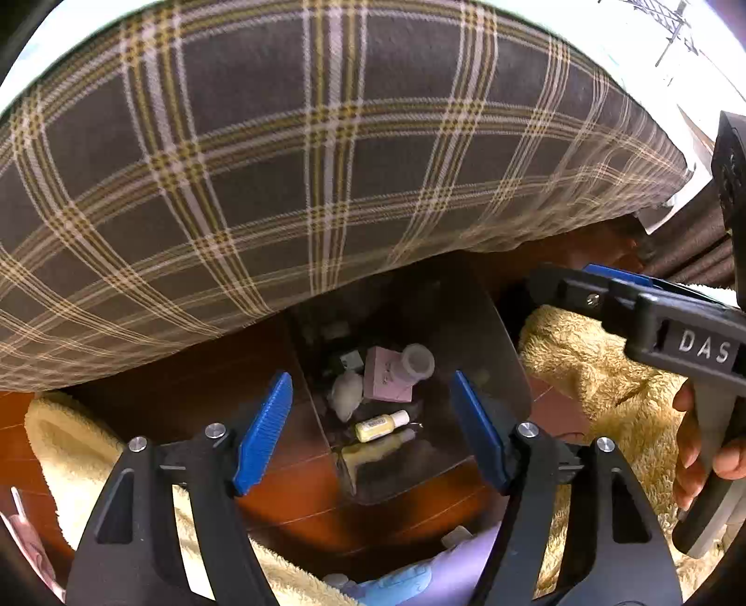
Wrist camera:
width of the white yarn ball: 2 in.
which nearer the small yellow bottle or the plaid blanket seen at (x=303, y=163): The plaid blanket.
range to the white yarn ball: 15 in.
